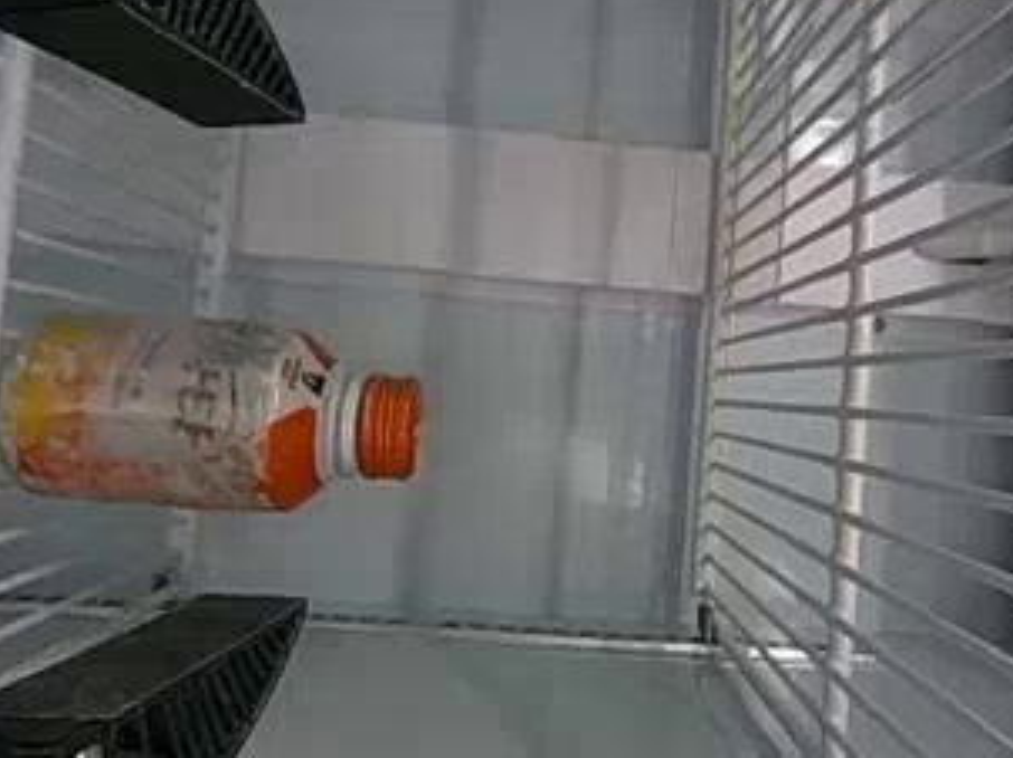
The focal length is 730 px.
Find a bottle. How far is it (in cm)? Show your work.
Pixel: (172, 414)
Edge pixels: (204, 508), (211, 320)
Size in the image = √((211 − 204)² + (508 − 320)²) = 188 px
True size ≈ 6.3 cm
Distance from the camera = focal length × true size / size in the image = 730 × 6.3 / 188 = 24.5 cm
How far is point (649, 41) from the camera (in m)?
0.436
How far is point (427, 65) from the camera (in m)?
0.424
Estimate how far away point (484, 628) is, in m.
0.377
